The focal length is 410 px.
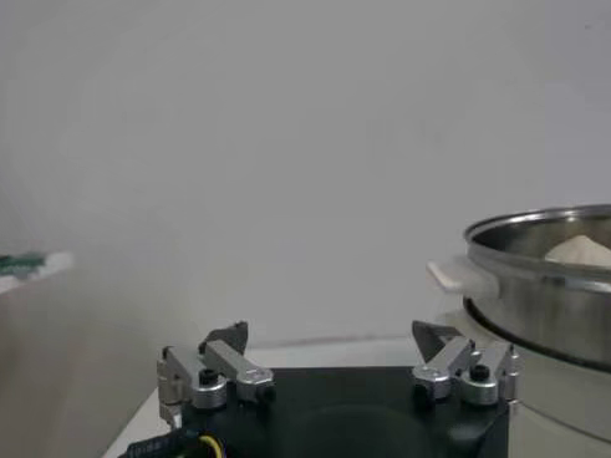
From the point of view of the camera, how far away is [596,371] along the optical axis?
0.865ft

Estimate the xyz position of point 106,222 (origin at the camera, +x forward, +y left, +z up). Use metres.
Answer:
(0.690, 0.336, 0.011)

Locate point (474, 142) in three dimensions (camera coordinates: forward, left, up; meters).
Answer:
(0.639, -0.266, 0.136)

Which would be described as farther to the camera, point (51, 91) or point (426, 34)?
point (51, 91)

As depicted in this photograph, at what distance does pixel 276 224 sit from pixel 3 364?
56.8cm

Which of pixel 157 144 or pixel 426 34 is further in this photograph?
pixel 157 144

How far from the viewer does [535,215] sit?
18.49 inches

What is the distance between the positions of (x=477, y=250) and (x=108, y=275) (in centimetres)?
60.6

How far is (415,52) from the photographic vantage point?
61.8 centimetres

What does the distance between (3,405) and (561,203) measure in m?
1.050

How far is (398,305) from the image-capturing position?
69.0 cm

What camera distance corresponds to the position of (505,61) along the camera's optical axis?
0.614m

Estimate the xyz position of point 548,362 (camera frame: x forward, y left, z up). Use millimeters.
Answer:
(290, -175, -96)

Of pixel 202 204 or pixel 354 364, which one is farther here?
pixel 202 204

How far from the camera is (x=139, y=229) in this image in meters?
0.689

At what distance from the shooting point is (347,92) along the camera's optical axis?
0.635 m

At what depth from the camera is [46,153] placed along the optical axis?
67.6cm

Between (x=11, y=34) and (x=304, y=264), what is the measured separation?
591 mm

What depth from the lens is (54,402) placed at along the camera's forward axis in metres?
0.750

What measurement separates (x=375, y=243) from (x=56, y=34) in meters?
0.605

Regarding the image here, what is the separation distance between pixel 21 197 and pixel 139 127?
24.1 cm
